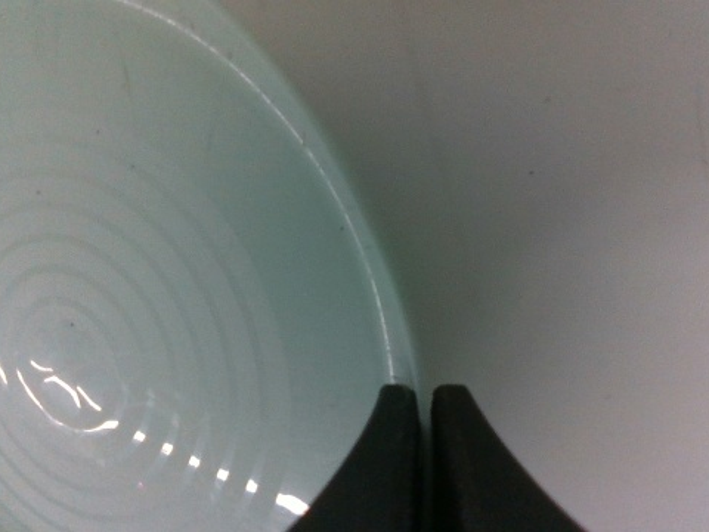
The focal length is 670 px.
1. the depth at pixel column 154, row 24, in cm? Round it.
13 cm.
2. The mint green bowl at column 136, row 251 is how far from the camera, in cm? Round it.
The mint green bowl at column 136, row 251 sits about 13 cm away.
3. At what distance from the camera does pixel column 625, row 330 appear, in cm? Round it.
I'd estimate 14 cm.
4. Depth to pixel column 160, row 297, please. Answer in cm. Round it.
Around 14 cm.
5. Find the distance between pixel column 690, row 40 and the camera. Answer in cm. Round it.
Estimated at 13 cm.
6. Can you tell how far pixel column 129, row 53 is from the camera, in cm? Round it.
13 cm or so.
